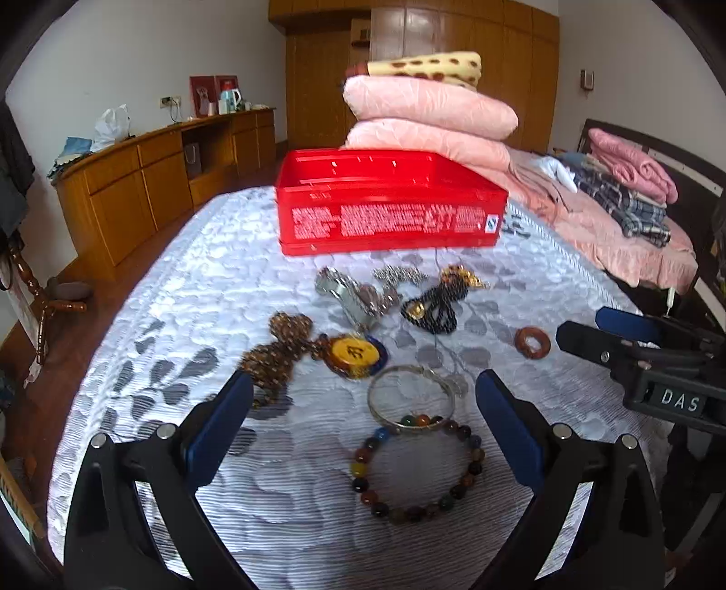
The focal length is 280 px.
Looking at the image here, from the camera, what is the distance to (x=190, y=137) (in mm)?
1483

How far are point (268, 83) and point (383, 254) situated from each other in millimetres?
3876

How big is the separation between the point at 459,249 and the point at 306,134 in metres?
4.104

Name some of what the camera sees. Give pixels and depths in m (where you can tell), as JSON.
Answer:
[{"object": "silver wristwatch", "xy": [349, 295], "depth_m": 0.201}, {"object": "yellow round pendant", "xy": [356, 354], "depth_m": 0.166}, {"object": "open red tin box", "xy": [389, 213], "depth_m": 0.250}, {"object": "spotted yellow blanket", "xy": [431, 65], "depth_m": 0.737}, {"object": "silver bangle", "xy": [410, 400]}, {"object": "grey leaf-patterned bedspread", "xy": [181, 290], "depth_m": 0.217}]

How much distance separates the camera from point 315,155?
0.398 meters

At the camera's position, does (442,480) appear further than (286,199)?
No

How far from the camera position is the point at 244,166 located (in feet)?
6.832

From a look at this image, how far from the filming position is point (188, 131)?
1415mm

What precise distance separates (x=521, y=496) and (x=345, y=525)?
8.8cm

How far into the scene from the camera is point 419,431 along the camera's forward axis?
0.433ft

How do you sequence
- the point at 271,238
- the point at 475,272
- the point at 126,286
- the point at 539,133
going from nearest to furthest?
1. the point at 475,272
2. the point at 271,238
3. the point at 126,286
4. the point at 539,133

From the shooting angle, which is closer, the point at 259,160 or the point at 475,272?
the point at 475,272

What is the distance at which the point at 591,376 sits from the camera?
15.5 centimetres

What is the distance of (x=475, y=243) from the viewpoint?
0.290 meters

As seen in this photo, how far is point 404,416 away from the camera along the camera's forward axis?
0.452ft

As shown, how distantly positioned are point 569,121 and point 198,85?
148.69 inches

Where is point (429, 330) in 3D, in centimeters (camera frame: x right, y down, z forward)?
(4.5, 2.3, 19.2)

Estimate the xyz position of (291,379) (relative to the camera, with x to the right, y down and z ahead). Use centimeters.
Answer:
(-4.3, 4.8, 15.6)
